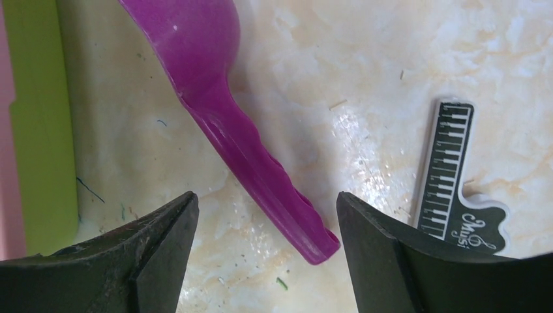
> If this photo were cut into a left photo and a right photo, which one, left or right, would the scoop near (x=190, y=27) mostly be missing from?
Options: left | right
right
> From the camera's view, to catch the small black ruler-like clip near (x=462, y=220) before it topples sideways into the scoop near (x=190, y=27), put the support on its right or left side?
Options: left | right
left
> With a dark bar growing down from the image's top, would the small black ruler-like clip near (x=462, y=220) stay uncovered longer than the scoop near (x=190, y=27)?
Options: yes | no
yes
